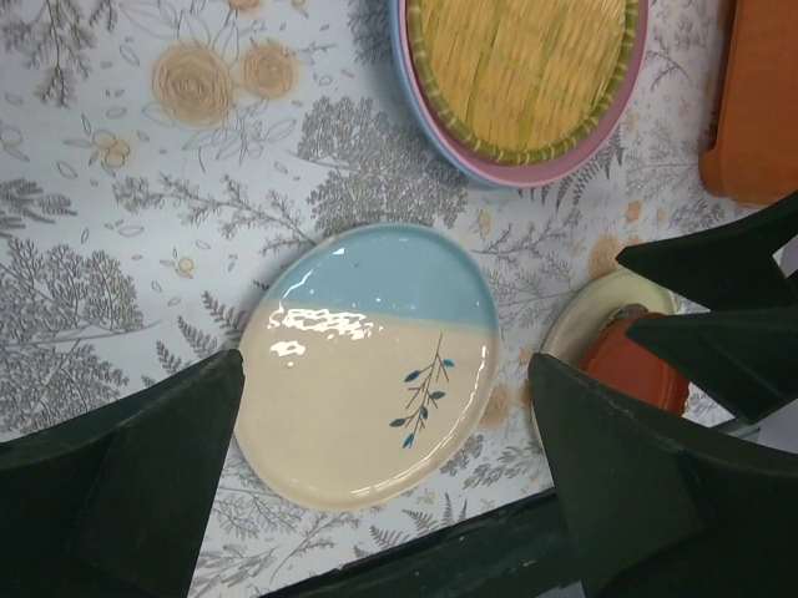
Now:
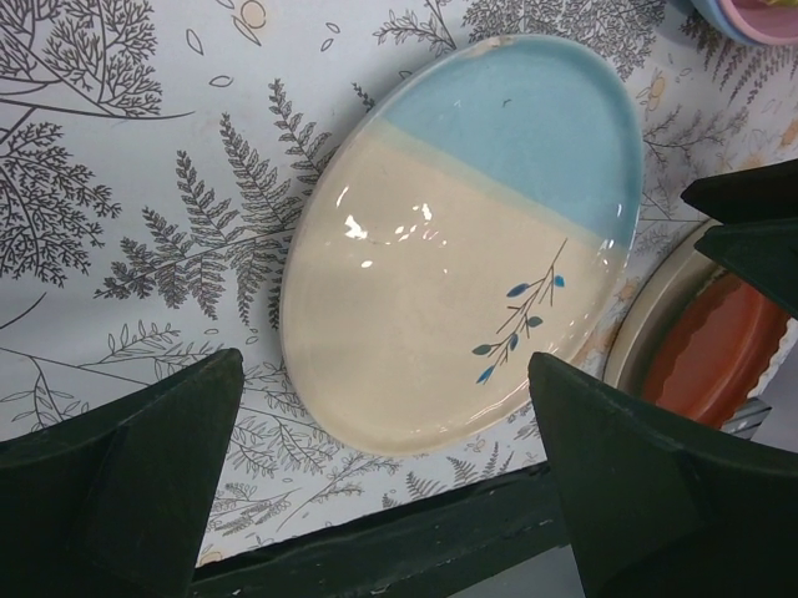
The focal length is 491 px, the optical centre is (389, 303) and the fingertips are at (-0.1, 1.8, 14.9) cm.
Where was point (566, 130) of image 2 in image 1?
[411, 267]
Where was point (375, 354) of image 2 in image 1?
[311, 439]
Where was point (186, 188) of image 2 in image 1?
[164, 360]
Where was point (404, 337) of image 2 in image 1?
[330, 424]
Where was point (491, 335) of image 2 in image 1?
[402, 411]
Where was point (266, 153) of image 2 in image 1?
[207, 331]
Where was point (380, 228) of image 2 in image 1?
[291, 358]
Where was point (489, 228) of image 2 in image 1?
[372, 341]
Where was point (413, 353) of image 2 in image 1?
[341, 433]
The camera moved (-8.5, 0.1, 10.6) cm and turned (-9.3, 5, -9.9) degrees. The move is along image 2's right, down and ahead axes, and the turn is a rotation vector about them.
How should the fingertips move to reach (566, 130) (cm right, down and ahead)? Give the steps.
In image 1: (411, 267)
Lens distortion: small
Without the rotation = (411, 267) rotated by (9.3, -5, 9.9) degrees = (381, 186)
Disparity in x = 381 - 566 = -185 px
Pixels from centre = 381 - 389 = -8 px
Depth = (focal length * move right - pixels from centre * move ahead) / disparity = (491 * (-8.5) - (-8) * 10.6) / (-185) = (-4173.5 - (-84.8)) / (-185) = -4088.7 / (-185) = 22.1 cm
Right of the camera ≈ 8.1 cm
Down from the camera ≈ -7.9 cm
From the fingertips = (right, down, depth) - fingertips = (8.1, -7.9, 22.1) - (-0.1, 1.8, 14.9) = (8.2, -9.7, 7.2) cm
Would closing now pinch that exact spot? no
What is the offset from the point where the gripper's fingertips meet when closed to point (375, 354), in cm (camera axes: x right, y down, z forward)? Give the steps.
In image 1: (311, 439)
Lens distortion: small
Without the rotation = (311, 439) rotated by (9.3, -5, 9.9) degrees = (254, 340)
Disparity in x = 254 - 375 = -121 px
Pixels from centre = 254 - 389 = -135 px
Depth = (focal length * move right - pixels from centre * move ahead) / disparity = (491 * (-8.5) - (-135) * 10.6) / (-121) = (-4173.5 - (-1431)) / (-121) = -2742.5 / (-121) = 22.7 cm
Right of the camera = (x - centre x) * depth / focal length = (375 - 389) * 22.7 / 491 = -0.6 cm
Down from the camera = (y - centre y) * depth / focal length = (354 - 303) * 22.7 / 491 = 2.4 cm
From the fingertips = (right, down, depth) - fingertips = (-0.6, 2.4, 22.7) - (-0.1, 1.8, 14.9) = (-0.5, 0.6, 7.8) cm
Would closing now pinch that exact spot? no
